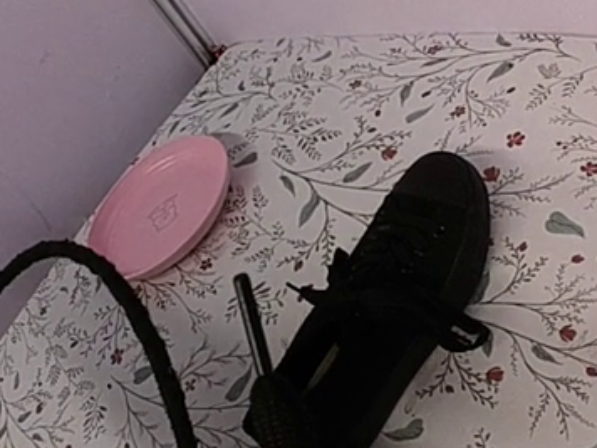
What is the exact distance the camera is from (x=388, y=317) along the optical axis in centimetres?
34.1

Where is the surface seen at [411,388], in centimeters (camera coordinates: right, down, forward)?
(7.4, 10.8, 36.2)

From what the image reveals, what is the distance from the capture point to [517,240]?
388 mm

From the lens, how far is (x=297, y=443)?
9.3cm

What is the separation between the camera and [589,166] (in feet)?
1.278

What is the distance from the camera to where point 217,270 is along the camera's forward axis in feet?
1.740

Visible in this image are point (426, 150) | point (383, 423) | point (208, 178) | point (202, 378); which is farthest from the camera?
point (208, 178)

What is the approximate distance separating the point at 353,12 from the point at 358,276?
0.391 meters

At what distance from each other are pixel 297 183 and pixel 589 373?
1.073 feet

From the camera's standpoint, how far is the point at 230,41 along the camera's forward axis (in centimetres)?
83.2

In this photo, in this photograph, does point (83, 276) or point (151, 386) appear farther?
point (83, 276)

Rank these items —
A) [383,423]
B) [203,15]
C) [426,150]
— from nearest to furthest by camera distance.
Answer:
[383,423]
[426,150]
[203,15]

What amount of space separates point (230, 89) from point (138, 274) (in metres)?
0.302

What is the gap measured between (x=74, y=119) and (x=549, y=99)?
613 mm

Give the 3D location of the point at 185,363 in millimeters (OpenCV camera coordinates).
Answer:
(-97, 120, 478)

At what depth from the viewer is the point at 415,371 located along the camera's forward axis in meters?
0.363

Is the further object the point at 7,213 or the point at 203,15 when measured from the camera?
the point at 203,15

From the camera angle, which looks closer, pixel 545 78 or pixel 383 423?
pixel 383 423

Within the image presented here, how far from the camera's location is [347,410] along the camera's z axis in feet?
1.100

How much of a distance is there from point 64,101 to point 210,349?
0.457m

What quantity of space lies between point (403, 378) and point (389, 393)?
1.4 centimetres

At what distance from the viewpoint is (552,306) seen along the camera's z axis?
0.344 m

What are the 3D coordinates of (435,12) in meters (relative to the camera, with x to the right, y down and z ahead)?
(0.146, -0.223, 0.567)
